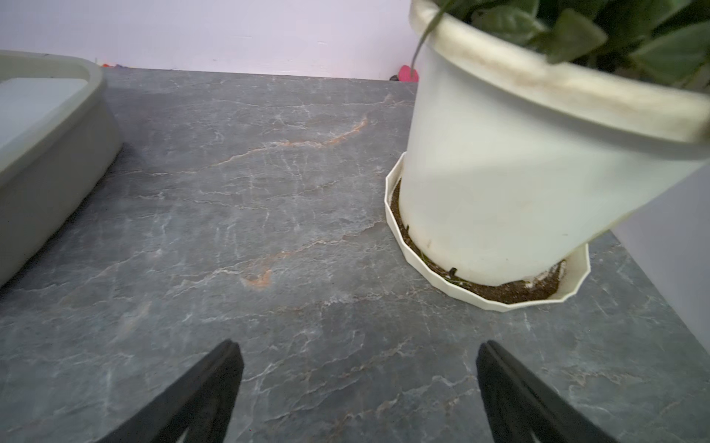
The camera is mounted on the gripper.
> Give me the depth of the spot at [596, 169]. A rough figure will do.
0.10 metres from the camera.
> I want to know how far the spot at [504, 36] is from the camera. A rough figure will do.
About 0.09 metres from the camera.
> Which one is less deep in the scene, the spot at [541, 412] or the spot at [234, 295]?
I'd say the spot at [541, 412].
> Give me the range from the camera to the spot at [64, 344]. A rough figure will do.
Estimated at 0.15 metres.
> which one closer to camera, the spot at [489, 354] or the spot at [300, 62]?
Closer: the spot at [489, 354]
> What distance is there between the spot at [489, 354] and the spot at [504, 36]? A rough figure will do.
Close to 0.11 metres.
